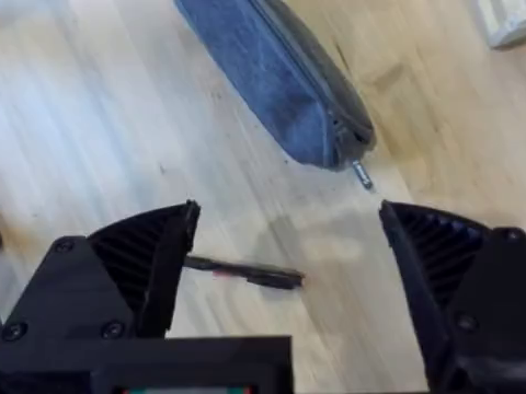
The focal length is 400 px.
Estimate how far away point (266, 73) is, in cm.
32.9
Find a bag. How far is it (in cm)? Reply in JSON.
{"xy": [298, 93], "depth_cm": 31.4}
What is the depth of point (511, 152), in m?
0.369
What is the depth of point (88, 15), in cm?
42.5
